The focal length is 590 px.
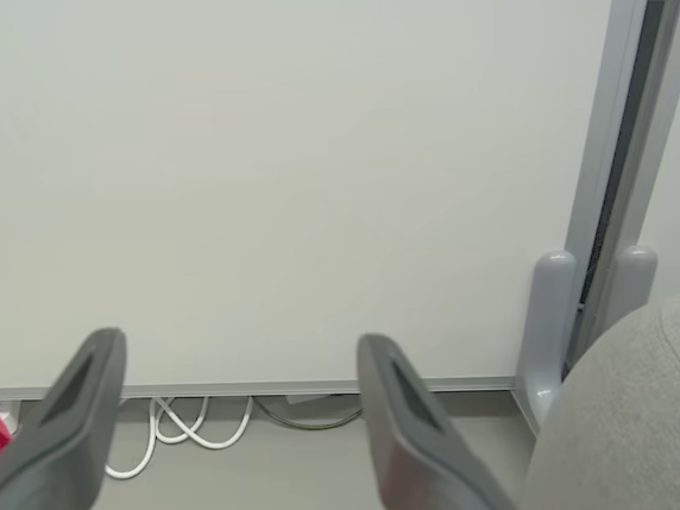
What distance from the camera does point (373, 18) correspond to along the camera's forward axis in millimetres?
517

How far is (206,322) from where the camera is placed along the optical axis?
0.641m

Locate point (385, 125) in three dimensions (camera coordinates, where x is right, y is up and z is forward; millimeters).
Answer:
(39, 117, 558)

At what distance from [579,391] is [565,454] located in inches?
1.60

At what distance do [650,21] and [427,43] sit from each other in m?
0.182

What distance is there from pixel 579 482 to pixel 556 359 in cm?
34.6

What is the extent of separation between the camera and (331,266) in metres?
0.619

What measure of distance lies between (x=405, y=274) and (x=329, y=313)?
9.1cm

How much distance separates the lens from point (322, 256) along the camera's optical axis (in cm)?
61.3

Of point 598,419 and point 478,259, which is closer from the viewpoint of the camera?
point 598,419

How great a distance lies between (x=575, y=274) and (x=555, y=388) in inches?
5.15

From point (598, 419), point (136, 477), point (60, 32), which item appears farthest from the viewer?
point (136, 477)

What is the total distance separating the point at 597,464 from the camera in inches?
13.07

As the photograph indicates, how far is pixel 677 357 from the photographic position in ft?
1.081

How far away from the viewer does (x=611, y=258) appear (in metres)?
0.639

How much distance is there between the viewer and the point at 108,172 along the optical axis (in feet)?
1.826

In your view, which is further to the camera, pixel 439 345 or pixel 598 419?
pixel 439 345

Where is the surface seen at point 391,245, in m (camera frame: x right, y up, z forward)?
(0.050, 0.009, 0.613)

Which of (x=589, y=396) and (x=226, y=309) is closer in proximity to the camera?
(x=589, y=396)

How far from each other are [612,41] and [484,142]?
125mm

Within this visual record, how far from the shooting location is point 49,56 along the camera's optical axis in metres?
0.507

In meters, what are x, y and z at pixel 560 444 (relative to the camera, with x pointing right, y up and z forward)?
(0.141, -0.123, 0.390)

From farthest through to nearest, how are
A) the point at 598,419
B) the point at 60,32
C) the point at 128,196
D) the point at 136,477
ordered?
1. the point at 136,477
2. the point at 128,196
3. the point at 60,32
4. the point at 598,419
